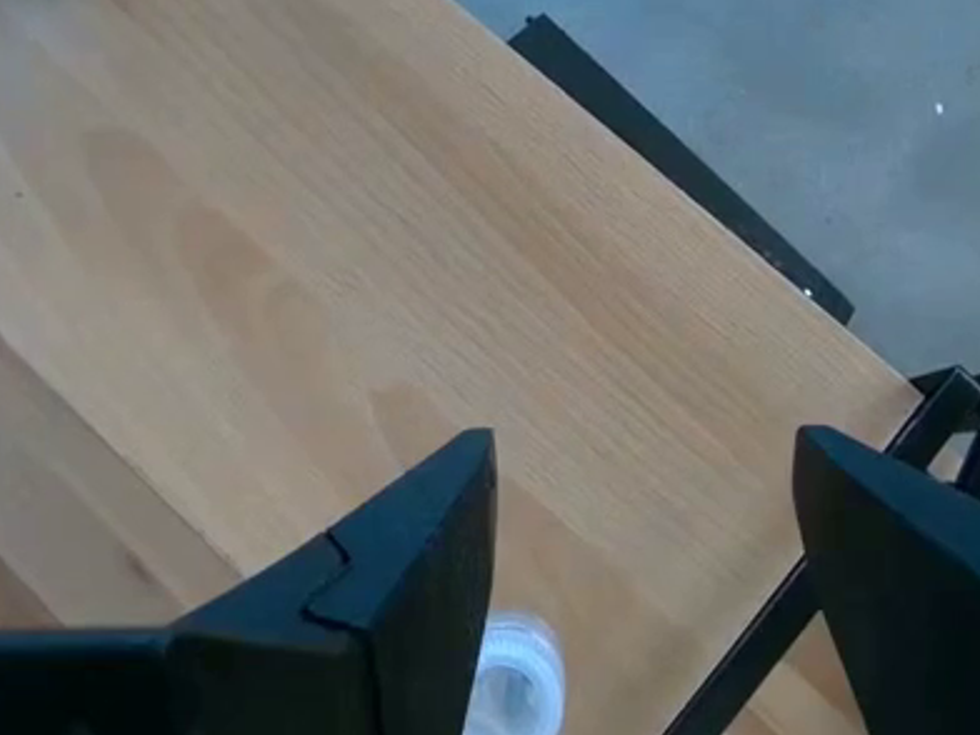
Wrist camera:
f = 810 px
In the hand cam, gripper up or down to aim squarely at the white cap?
Move the hand down.

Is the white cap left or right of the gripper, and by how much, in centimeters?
Should be 2.6 cm to the left.

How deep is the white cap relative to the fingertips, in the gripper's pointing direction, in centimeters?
Looks like 5.9 cm.

